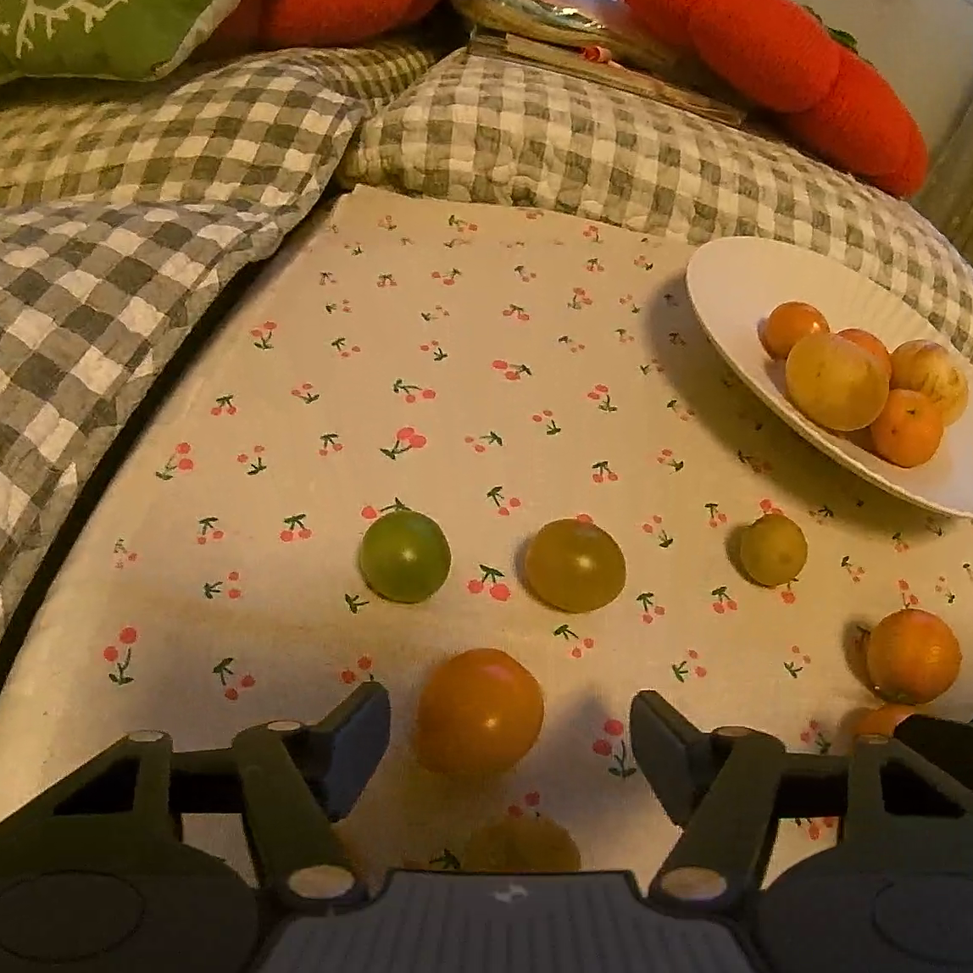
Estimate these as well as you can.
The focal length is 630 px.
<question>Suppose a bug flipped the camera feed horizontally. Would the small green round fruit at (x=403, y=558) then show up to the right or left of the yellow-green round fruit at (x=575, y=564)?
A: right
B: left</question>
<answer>A</answer>
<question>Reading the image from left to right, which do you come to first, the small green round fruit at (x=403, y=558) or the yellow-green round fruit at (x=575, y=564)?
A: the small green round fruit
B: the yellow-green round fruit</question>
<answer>A</answer>
